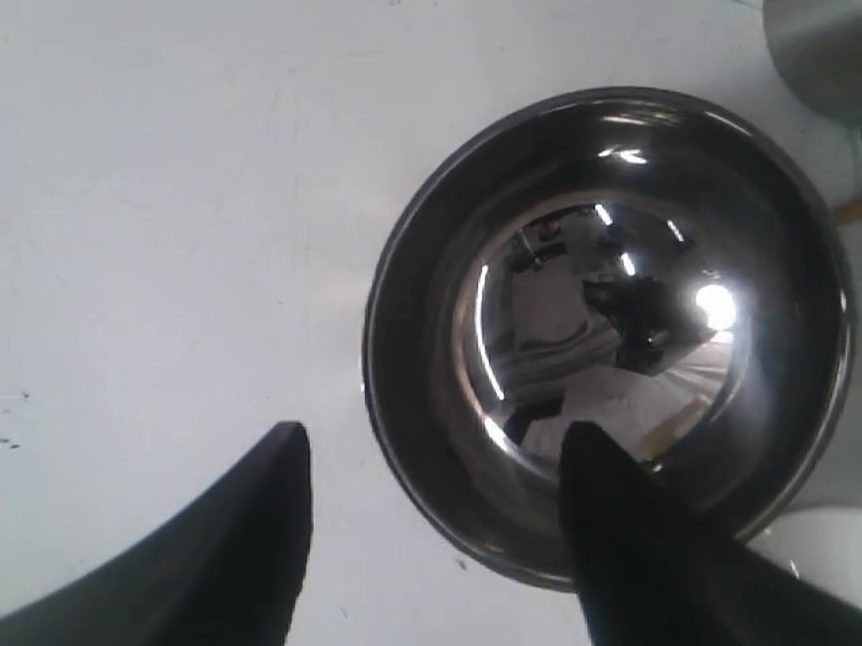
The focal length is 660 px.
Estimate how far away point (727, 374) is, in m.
0.169
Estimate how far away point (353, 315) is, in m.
0.211
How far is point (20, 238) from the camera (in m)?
0.202
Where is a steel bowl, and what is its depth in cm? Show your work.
Pixel: (617, 261)
Edge pixels: (366, 399), (844, 263)
Size in the image = √((844 − 366)² + (399 − 263)²) = 497 px
Real size ≈ 12.0 cm
Depth = focal length × real size ÷ size in the image = 660 × 12.0 ÷ 497 = 15.9 cm
